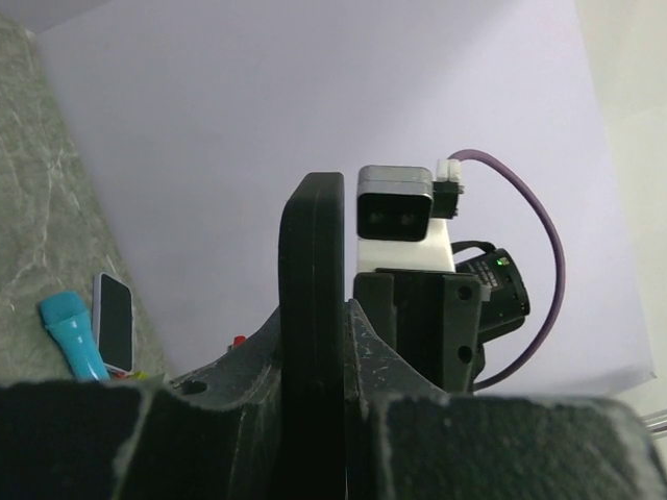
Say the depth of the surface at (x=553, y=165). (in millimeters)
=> Roughly 805 mm
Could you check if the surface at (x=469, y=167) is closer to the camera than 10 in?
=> No
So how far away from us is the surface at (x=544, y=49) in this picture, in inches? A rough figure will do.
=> Roughly 30 in
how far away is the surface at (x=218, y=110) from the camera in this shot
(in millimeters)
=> Roughly 774 mm
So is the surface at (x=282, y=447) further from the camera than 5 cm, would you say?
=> Yes
